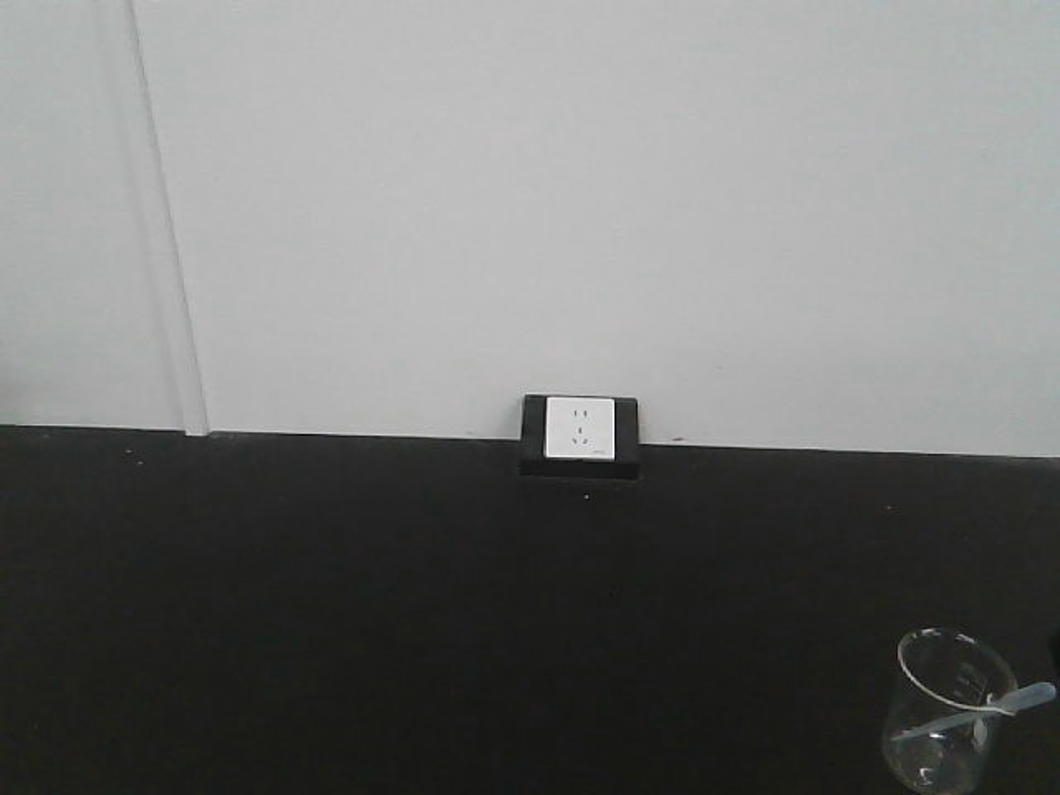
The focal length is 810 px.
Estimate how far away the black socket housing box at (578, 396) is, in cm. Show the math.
Real size ~ 14.5 cm
Edges: (522, 396), (635, 396)
Size in pixels = 635 - 522 = 113 px
Depth = focal length * real size / size in pixels = 810 * 14.5 / 113 = 103.9 cm
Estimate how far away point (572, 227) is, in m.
0.960
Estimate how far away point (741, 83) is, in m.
0.890
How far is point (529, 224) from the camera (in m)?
0.961
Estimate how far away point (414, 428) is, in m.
1.082
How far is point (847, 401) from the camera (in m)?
1.042
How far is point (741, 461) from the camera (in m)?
1.042
